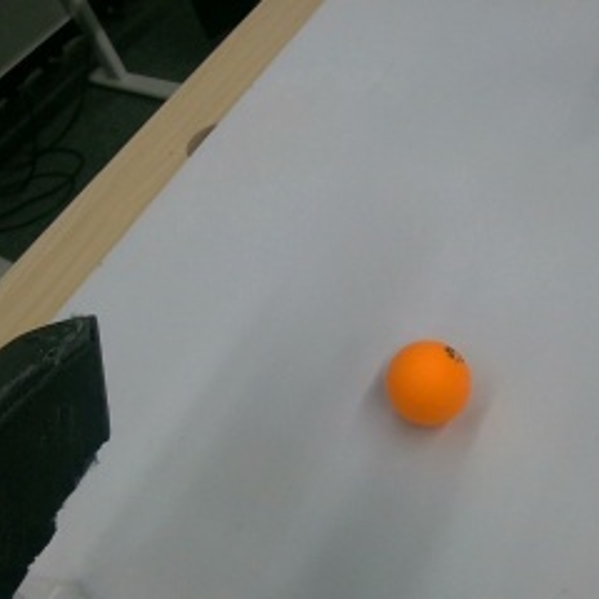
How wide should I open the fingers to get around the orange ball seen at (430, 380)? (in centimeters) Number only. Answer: 3.8
